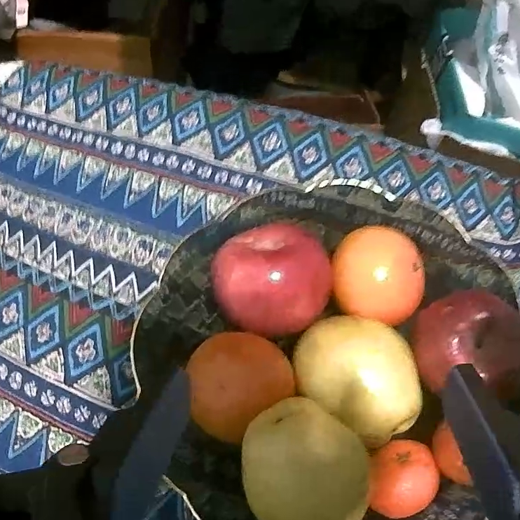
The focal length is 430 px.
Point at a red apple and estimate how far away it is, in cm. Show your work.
Pixel: (272, 273)
Edges: (214, 291), (331, 269)
Size in pixels = √((331 − 214)² + (291 − 269)²) = 119 px
Physical size ≈ 6.9 cm
Distance from the camera = focal length × physical size / size in pixels = 430 × 6.9 / 119 = 24.9 cm
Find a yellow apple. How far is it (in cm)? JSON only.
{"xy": [354, 365], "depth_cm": 22.2}
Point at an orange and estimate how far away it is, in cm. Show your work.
Pixel: (378, 264)
Edges: (332, 260), (424, 285)
Size in pixels = √((424 − 332)² + (285 − 260)²) = 95 px
Physical size ≈ 6.0 cm
Distance from the camera = focal length × physical size / size in pixels = 430 × 6.0 / 95 = 27.2 cm
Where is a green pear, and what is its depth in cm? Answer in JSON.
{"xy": [303, 463], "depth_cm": 17.5}
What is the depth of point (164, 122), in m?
0.343
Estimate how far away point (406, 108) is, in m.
0.621
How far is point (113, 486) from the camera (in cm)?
6.8
